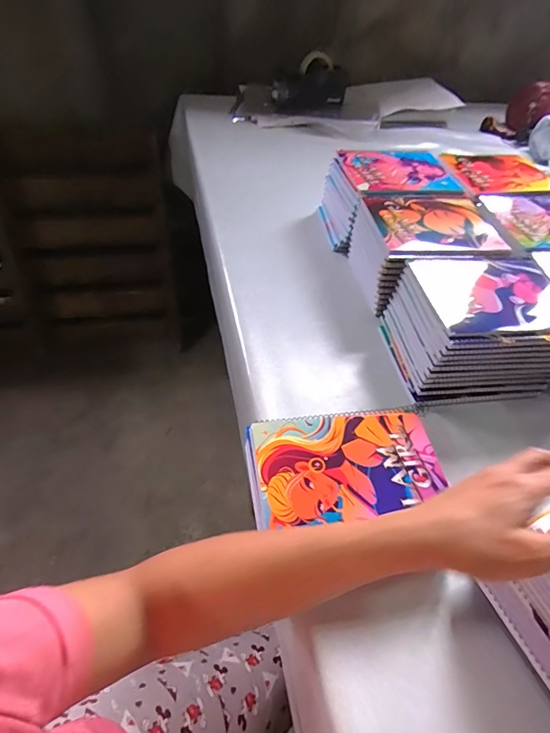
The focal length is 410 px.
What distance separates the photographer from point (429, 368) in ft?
1.720

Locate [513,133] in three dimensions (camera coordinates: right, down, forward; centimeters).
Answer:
(64.8, -63.3, 112.4)

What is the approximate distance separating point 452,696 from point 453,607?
0.070 meters

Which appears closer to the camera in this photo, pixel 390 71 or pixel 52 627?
pixel 52 627

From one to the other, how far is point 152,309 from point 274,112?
0.728 meters

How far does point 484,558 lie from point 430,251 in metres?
0.459

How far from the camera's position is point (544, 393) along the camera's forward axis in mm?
580

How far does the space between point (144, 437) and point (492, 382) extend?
42.52 inches

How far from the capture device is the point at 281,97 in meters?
1.096

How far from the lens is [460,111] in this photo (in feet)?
3.786

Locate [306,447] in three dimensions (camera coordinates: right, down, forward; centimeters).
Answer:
(3.3, 8.6, 43.9)

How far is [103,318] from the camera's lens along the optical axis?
142.8 centimetres

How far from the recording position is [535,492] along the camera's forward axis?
0.254 m

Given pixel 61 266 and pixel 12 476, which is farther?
pixel 61 266

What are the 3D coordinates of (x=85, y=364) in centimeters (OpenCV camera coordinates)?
(-64.3, -0.7, 140.5)

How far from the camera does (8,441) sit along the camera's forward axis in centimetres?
124.3

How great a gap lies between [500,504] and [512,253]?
484 mm

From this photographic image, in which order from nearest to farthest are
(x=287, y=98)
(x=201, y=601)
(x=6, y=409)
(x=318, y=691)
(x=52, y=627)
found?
(x=52, y=627)
(x=201, y=601)
(x=318, y=691)
(x=287, y=98)
(x=6, y=409)

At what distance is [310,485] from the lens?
0.414m

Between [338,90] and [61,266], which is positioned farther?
[61,266]

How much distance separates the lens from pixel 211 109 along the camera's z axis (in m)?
1.049

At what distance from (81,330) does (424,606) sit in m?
1.346

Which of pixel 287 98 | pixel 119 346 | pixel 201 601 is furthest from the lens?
pixel 119 346
